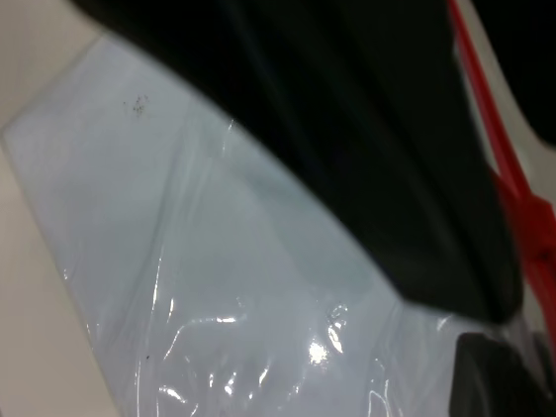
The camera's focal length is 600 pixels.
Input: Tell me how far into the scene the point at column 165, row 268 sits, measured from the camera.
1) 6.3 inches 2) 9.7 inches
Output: 2)
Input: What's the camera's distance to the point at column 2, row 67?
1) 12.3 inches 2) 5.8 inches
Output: 1)
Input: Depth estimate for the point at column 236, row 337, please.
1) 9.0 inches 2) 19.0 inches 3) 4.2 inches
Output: 1)
